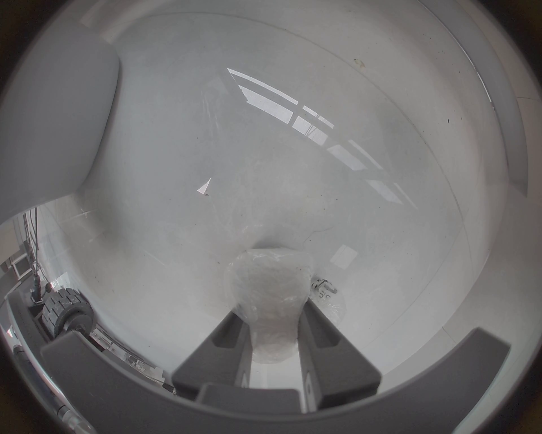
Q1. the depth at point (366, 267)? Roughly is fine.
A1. roughly 0.12 meters

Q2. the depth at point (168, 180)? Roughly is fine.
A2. roughly 0.09 meters

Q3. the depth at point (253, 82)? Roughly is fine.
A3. roughly 0.08 meters

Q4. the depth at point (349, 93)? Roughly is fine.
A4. roughly 0.08 meters

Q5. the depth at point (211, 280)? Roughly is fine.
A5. roughly 0.11 meters

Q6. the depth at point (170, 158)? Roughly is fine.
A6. roughly 0.09 meters

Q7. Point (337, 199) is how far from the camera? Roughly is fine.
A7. roughly 0.10 meters

